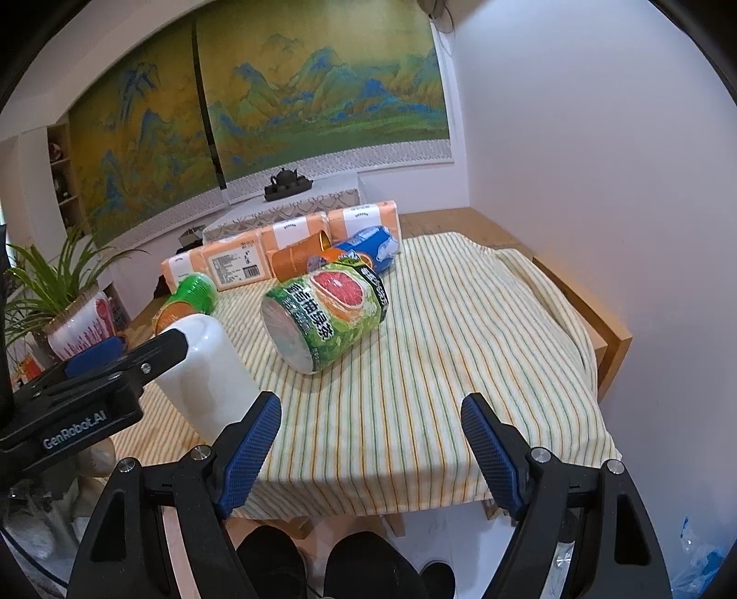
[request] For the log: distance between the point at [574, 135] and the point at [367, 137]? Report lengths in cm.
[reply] 121.7 centimeters
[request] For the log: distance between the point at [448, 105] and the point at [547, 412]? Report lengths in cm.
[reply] 185.9 centimeters
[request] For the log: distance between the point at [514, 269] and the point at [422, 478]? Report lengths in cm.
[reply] 35.0 centimeters
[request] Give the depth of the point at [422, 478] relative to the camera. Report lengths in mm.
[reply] 182 millimeters
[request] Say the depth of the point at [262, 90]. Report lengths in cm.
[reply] 122.3 centimeters
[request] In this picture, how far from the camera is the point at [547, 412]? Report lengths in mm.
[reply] 181 millimeters
